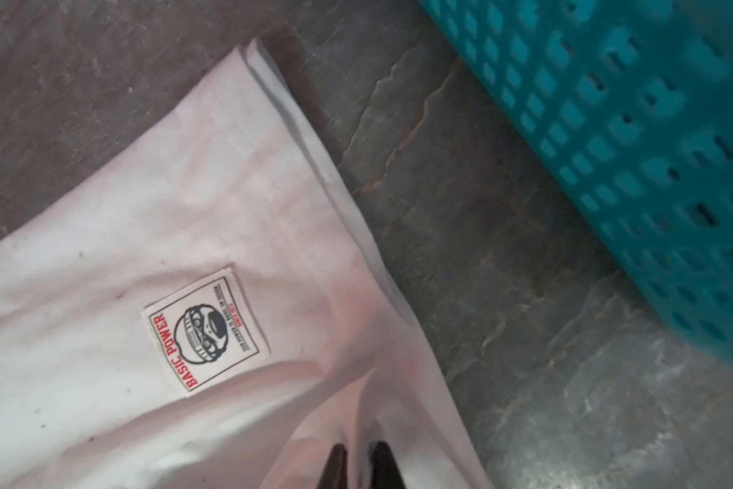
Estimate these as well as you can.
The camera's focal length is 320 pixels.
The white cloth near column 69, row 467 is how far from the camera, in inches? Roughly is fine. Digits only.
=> 5
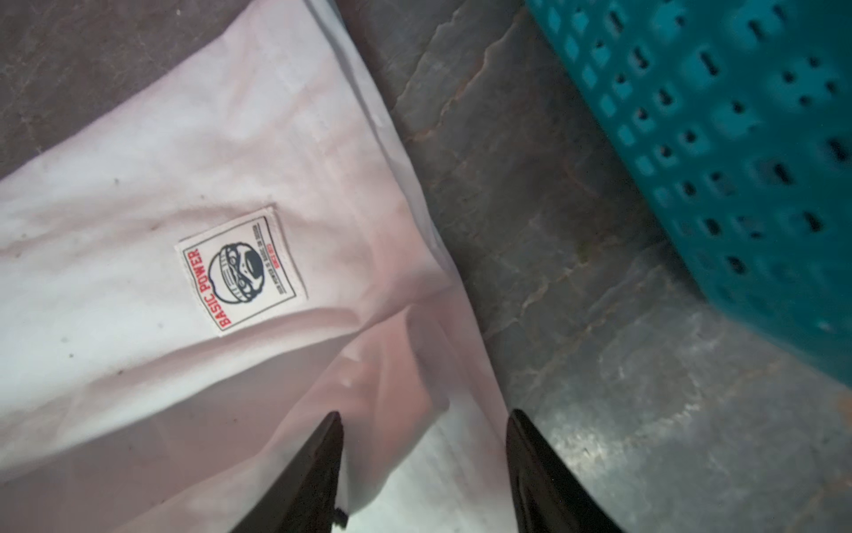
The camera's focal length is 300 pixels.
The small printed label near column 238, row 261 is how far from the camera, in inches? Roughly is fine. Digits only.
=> 5
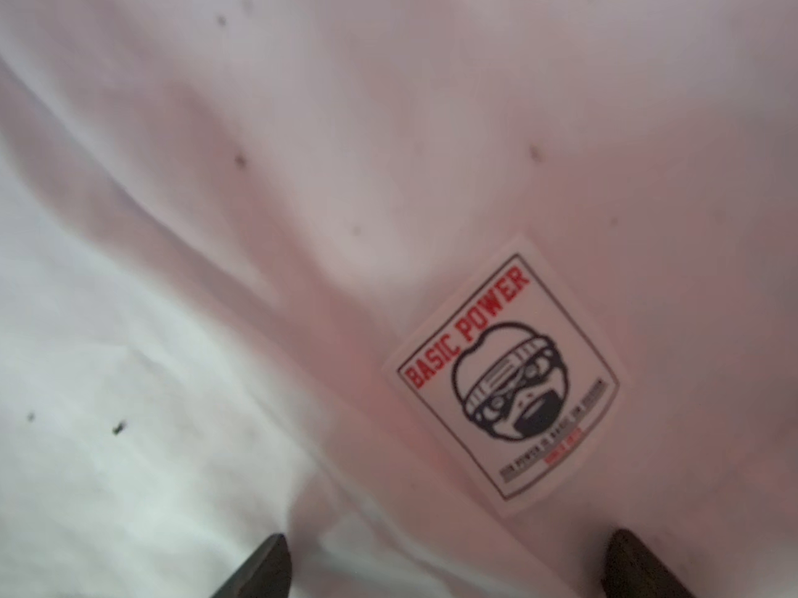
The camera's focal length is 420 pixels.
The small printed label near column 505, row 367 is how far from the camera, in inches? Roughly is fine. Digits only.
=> 4
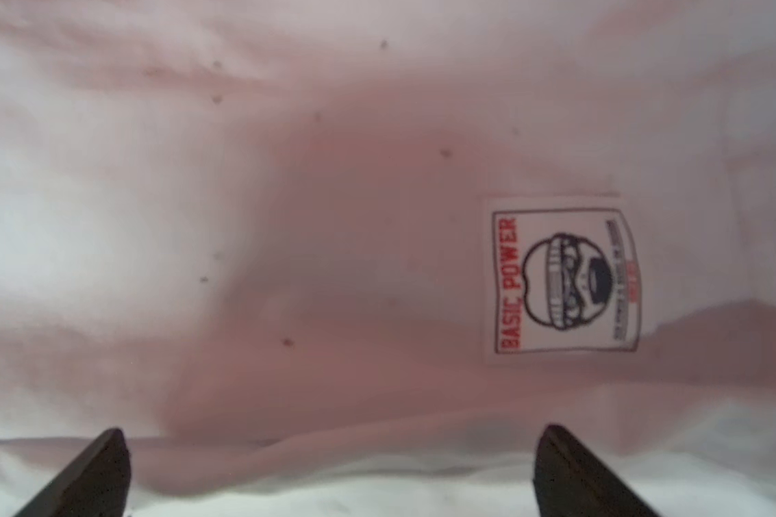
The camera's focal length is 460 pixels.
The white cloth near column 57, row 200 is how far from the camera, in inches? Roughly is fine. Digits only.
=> 5
